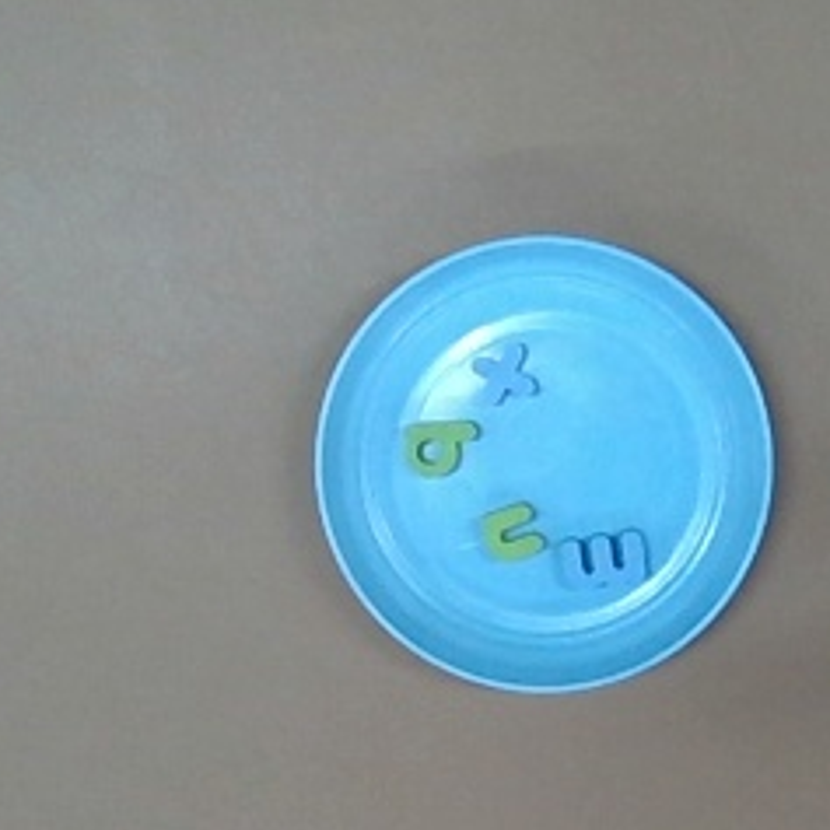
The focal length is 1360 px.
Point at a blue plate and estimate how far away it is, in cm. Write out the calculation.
Pixel: (541, 422)
Edge pixels: (316, 465), (772, 465)
Size in pixels = 772 - 316 = 456 px
Physical size ≈ 19.9 cm
Depth = focal length · physical size / size in pixels = 1360 · 19.9 / 456 = 59.4 cm
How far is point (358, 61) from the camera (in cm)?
58.7
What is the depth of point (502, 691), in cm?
63.4
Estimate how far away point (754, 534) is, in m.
0.597
